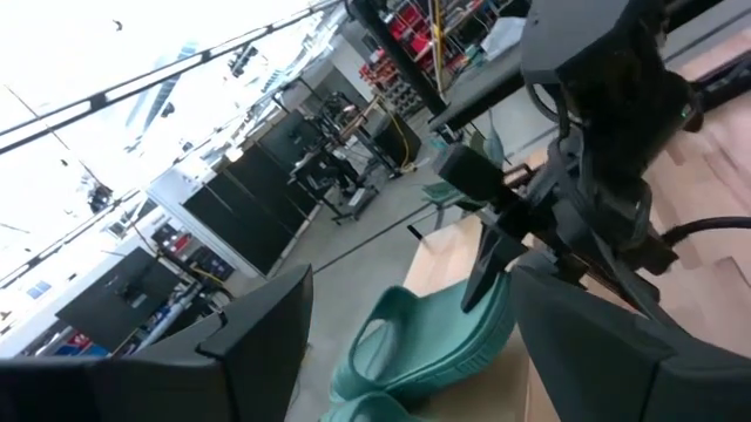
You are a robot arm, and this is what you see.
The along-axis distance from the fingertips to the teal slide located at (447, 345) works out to 6 in.
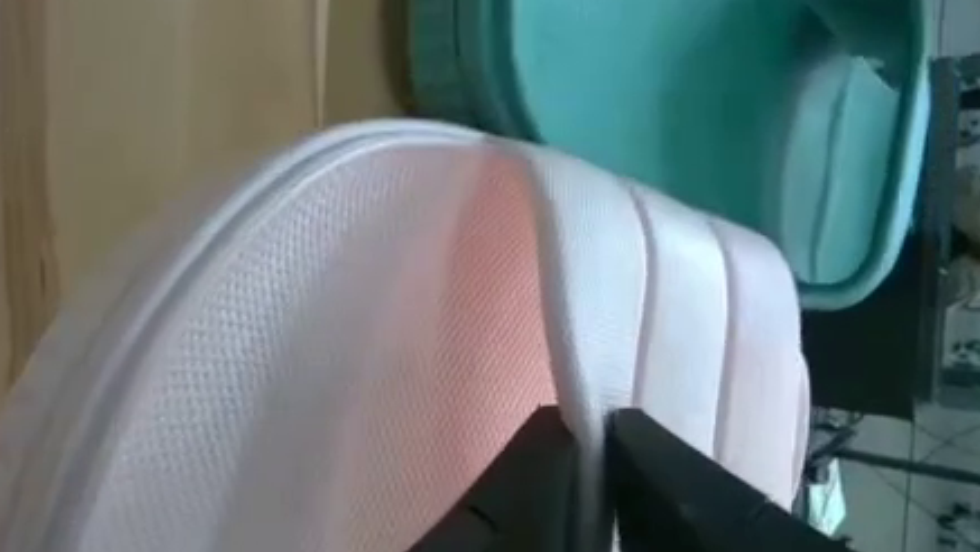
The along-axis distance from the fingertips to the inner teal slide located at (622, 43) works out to 4 in.
